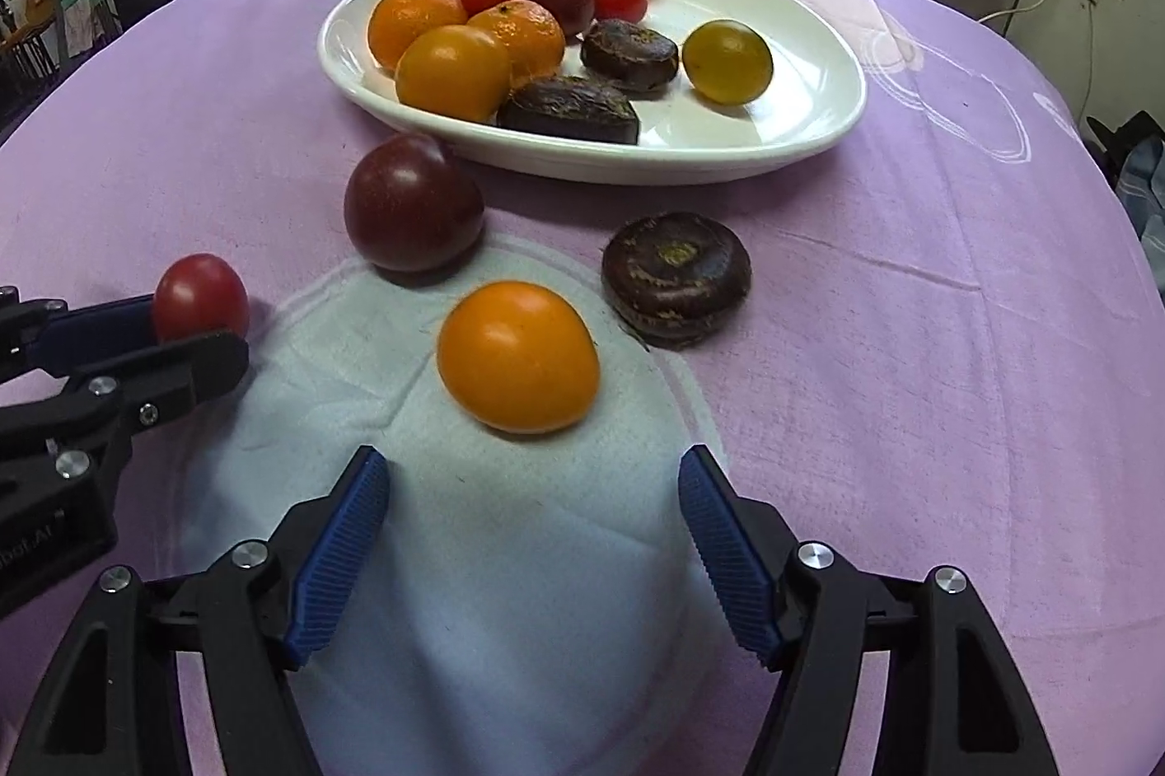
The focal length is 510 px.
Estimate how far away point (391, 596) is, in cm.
10.3
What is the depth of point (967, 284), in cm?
15.2
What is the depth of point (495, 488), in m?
0.119
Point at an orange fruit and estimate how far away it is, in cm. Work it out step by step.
Pixel: (519, 362)
Edge pixels: (437, 357), (597, 357)
Span in the image = 597 - 437 = 160 px
Real span ~ 3.7 cm
Depth = focal length * real span / span in the image = 510 * 3.7 / 160 = 11.8 cm
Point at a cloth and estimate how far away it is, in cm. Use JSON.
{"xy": [944, 373], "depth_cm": 13.2}
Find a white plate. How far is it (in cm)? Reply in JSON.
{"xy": [811, 102], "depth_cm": 18.9}
